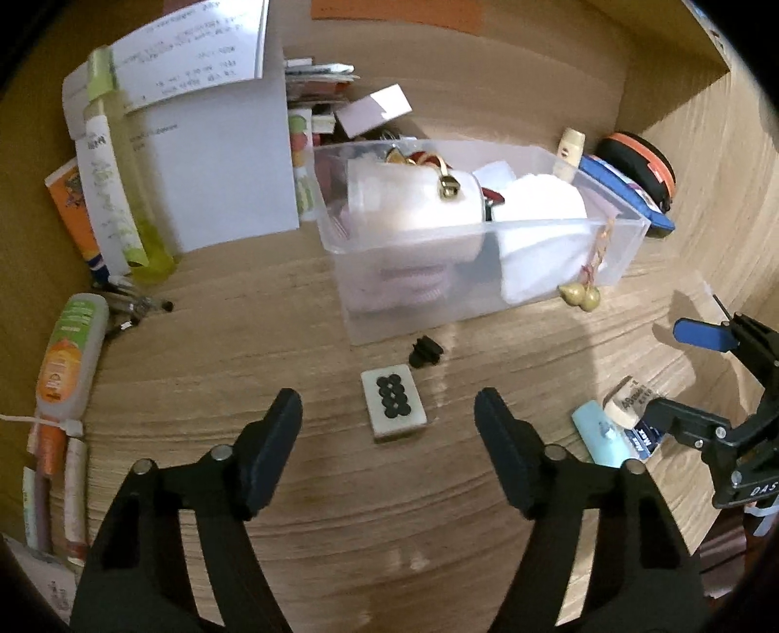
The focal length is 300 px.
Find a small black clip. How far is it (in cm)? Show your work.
Location: (426, 352)
Edge pixels: (416, 368), (434, 341)
Span in the image = sqrt((434 - 416)**2 + (368 - 341)**2) = 32 px
Real span ~ 1.9 cm
Depth = focal length * real span / span in the image = 300 * 1.9 / 32 = 17.8 cm
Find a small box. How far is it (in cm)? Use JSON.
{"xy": [375, 108], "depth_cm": 24.5}
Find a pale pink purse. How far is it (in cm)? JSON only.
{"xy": [414, 204], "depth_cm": 12.8}
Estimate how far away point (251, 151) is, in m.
0.20
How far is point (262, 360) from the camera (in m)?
0.16
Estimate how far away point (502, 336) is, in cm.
18.5
